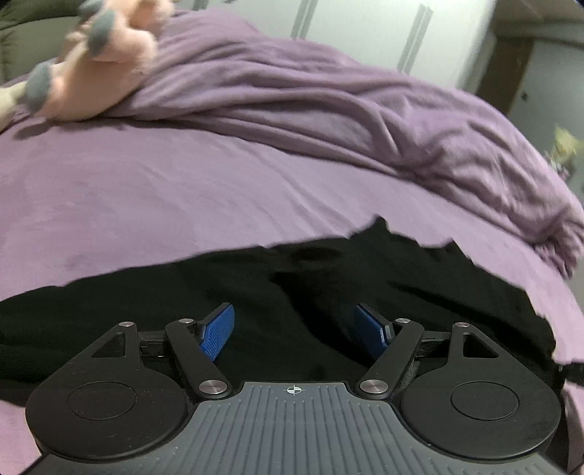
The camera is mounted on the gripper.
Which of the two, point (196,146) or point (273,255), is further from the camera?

point (196,146)

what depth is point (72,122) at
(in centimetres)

39.3 cm

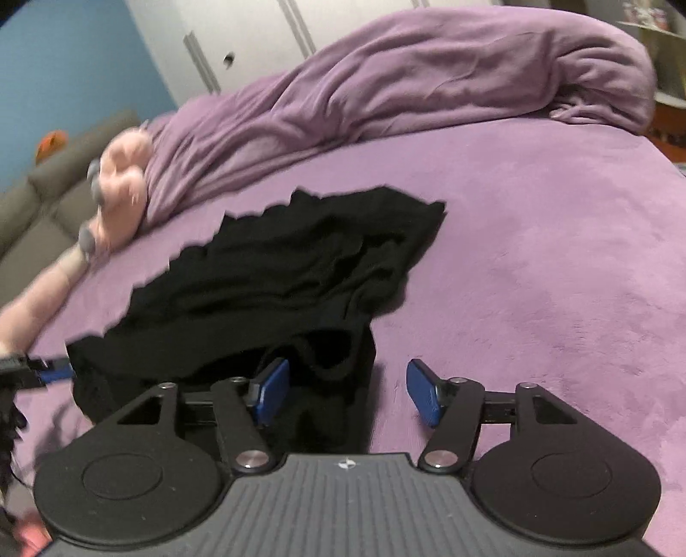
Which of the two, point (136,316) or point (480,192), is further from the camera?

point (136,316)

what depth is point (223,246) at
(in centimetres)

41.8 cm

